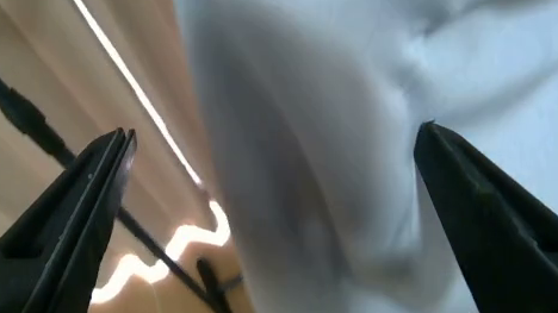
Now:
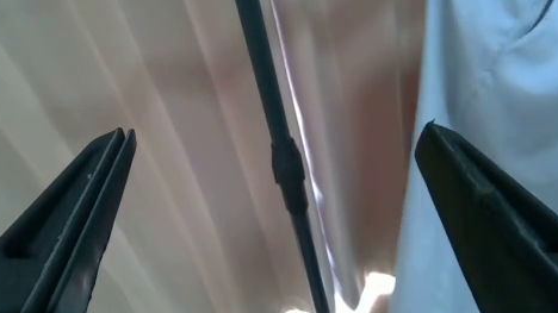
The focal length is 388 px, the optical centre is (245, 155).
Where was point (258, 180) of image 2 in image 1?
[91, 124]
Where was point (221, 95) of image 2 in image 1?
[13, 49]
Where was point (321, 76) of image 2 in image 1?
[117, 16]
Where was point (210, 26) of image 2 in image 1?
out of view
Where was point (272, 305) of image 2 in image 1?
[156, 232]
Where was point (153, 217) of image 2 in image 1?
out of view
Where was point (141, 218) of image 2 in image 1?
out of view
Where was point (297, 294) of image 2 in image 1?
[178, 219]
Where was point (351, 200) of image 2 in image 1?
[197, 129]
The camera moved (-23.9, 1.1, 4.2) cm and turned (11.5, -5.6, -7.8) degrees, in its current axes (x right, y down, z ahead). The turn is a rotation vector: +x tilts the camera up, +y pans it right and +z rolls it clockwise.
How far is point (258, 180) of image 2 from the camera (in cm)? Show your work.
Same point in image 1: (91, 124)
Lens distortion: small
Corrected for the turn = (91, 124) rotated by (-11.5, 5.6, 7.8) degrees = (134, 184)
Parallax in x = 134 - 258 = -124 px
Pixels from centre = 134 - 245 = -111 px
Depth = (focal length × move right - pixels from centre × move ahead) / parallax = (388 × (-23.9) - (-111) × 4.2) / (-124) = (-9273.2 - (-466.2)) / (-124) = -8807 / (-124) = 71.0 cm
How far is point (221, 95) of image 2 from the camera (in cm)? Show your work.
Same point in image 1: (13, 49)
Lens distortion: small
Corrected for the turn = (13, 49) rotated by (-11.5, 5.6, 7.8) degrees = (79, 107)
Parallax in x = 79 - 221 = -142 px
Pixels from centre = 79 - 245 = -166 px
Depth = (focal length × move right - pixels from centre × move ahead) / parallax = (388 × (-23.9) - (-166) × 4.2) / (-142) = (-9273.2 - (-697.2)) / (-142) = -8576 / (-142) = 60.4 cm
